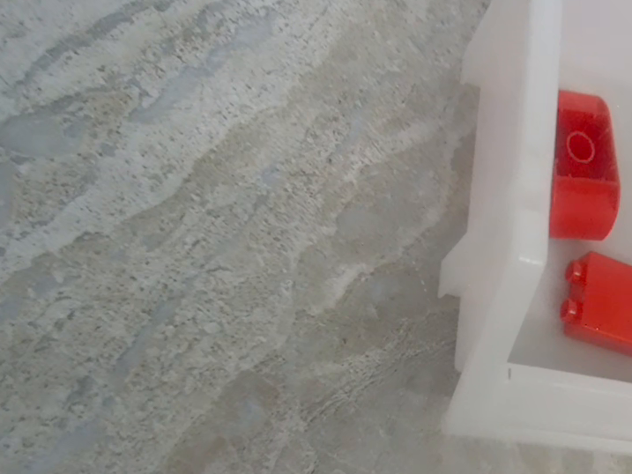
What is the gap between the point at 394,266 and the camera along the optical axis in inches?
9.10

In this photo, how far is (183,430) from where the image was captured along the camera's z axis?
206 millimetres

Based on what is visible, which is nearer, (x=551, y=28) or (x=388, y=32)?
(x=551, y=28)

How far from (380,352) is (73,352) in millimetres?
93

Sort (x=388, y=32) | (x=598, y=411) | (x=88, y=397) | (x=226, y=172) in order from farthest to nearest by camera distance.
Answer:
(x=388, y=32)
(x=226, y=172)
(x=88, y=397)
(x=598, y=411)

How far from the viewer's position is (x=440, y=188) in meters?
0.245

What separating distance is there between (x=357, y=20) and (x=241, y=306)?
122 mm

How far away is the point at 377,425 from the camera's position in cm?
21.0

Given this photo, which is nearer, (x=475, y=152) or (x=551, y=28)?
(x=551, y=28)

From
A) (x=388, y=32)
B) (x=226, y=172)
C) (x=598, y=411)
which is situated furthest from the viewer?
(x=388, y=32)

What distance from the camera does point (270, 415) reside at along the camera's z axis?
20.9 centimetres

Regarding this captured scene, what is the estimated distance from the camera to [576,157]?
0.234m

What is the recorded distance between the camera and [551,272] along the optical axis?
0.235 m

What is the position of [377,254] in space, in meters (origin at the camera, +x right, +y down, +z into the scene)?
(0.024, 0.007, 0.232)

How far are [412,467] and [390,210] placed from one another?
0.302ft

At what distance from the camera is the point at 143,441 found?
20.4cm

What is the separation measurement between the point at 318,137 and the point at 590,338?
0.427 feet

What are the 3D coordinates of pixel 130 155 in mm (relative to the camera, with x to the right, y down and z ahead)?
(-57, -24, 234)

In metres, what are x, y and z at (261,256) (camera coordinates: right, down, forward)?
(-0.016, 0.008, 0.227)

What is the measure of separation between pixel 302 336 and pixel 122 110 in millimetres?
93

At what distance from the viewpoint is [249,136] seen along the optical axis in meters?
0.242

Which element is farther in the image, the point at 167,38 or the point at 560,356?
the point at 167,38

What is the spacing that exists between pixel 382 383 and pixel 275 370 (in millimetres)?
37
